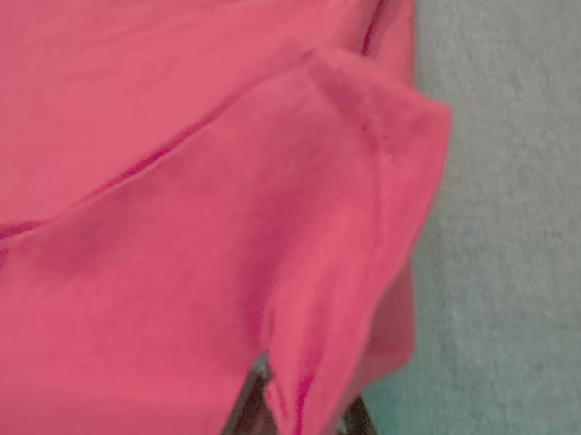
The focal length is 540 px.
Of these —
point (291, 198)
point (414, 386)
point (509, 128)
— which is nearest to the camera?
point (291, 198)

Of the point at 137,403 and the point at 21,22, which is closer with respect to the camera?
the point at 137,403

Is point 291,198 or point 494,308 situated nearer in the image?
point 291,198

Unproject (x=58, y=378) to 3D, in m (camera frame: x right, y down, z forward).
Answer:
(-0.050, 0.034, 0.111)

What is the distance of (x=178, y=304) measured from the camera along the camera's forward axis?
11.4 cm

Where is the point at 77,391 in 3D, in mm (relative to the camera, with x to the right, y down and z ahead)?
(-46, 37, 111)

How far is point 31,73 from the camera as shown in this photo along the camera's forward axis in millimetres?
187

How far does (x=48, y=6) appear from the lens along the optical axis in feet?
0.685

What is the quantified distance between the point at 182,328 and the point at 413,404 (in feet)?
0.197

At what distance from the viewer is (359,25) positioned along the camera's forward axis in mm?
195

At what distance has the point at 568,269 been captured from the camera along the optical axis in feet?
0.496

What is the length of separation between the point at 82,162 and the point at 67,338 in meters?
0.061

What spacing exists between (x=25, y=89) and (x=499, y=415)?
17.3cm

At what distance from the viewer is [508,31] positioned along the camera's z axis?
0.706ft

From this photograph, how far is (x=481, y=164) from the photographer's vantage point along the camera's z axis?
0.173 m

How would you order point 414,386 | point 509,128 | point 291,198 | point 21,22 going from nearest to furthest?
point 291,198
point 414,386
point 509,128
point 21,22

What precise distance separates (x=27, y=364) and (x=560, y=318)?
134 millimetres

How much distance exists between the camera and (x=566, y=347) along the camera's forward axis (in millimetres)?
138

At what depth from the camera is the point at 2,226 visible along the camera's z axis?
14.0 centimetres

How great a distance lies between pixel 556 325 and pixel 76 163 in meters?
0.141

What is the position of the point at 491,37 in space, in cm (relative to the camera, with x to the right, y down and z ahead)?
(7.4, -6.5, 21.2)

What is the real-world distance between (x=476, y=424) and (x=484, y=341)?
2.3 centimetres

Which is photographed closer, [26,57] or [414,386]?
[414,386]
